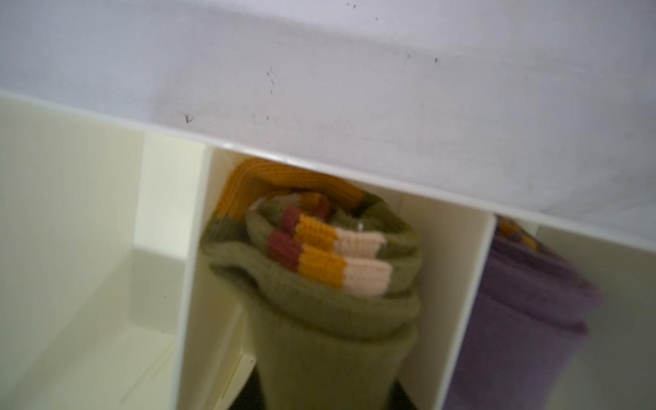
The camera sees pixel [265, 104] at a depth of 4.8 inches.
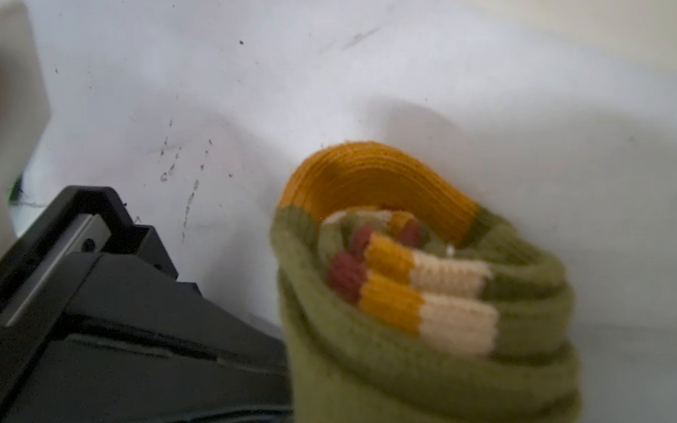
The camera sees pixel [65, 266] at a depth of 4.6 inches.
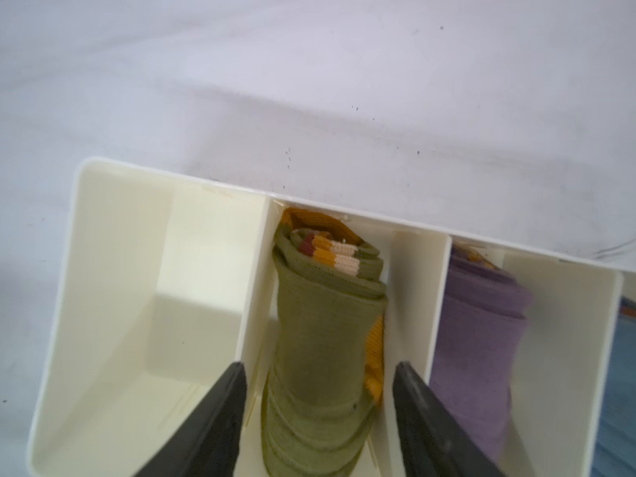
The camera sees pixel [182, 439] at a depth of 2.6 inches.
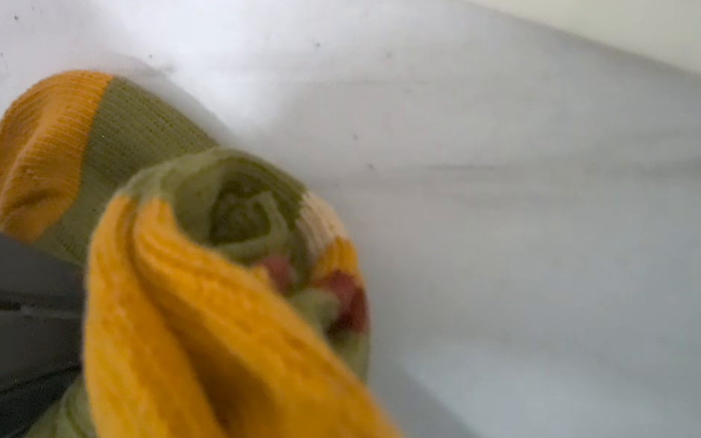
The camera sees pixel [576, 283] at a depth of 4.0 inches.
